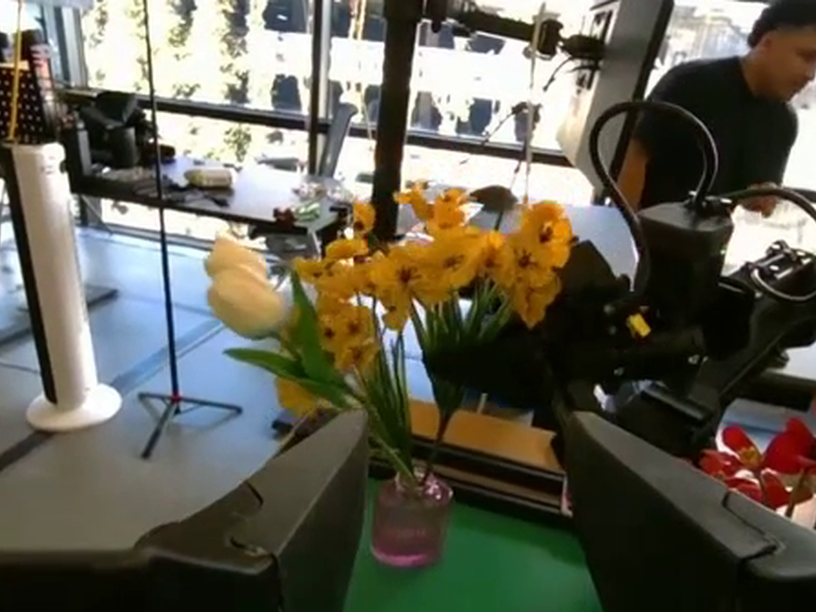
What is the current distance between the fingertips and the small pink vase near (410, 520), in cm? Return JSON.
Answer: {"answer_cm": 41.5}
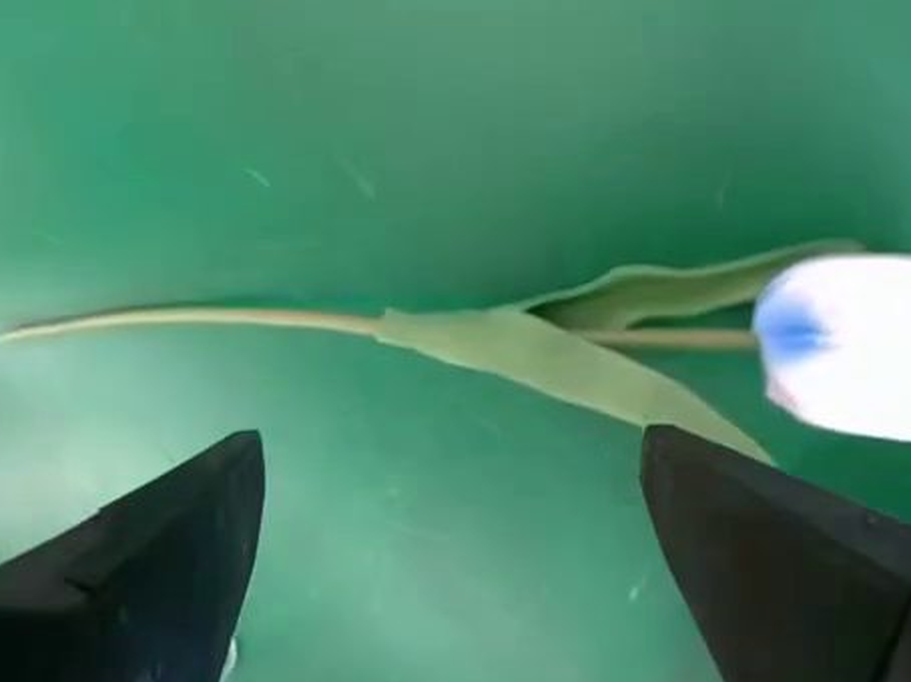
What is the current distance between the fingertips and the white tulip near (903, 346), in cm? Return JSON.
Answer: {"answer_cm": 8.6}
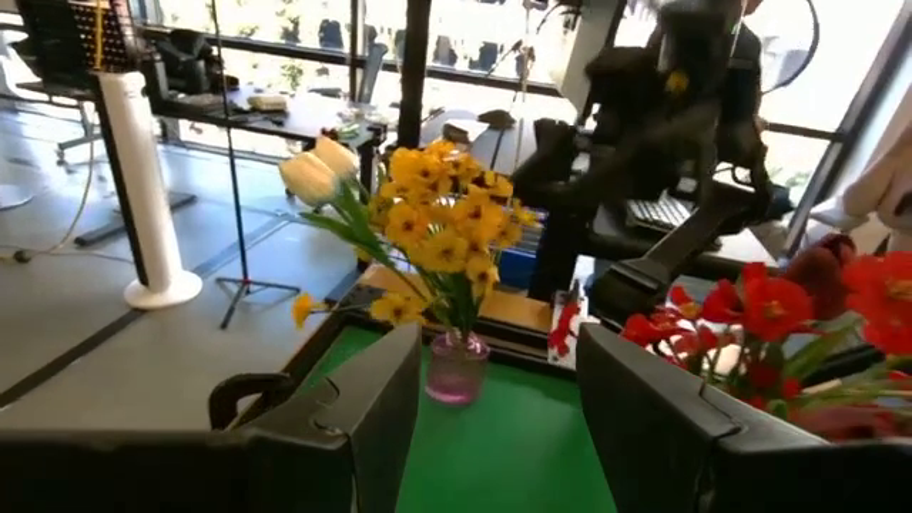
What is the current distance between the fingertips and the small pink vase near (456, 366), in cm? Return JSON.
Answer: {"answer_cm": 40.6}
